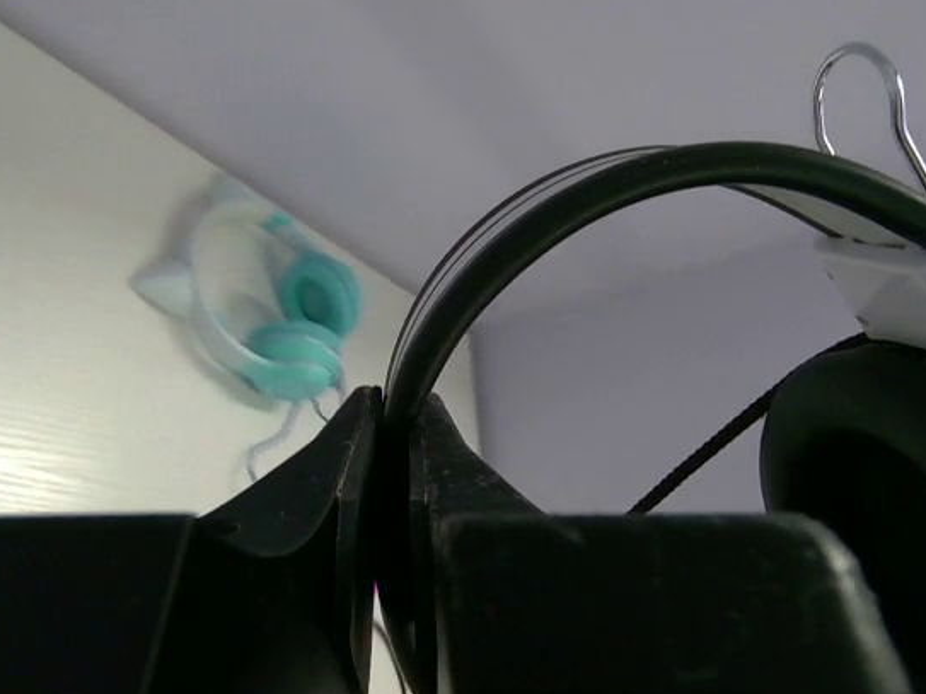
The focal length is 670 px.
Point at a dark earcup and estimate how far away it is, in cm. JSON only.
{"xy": [863, 432], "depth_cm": 15.1}
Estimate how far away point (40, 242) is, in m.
0.458
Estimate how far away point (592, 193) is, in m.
0.113
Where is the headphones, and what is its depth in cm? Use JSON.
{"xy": [287, 358], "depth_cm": 56.7}
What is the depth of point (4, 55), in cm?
47.0
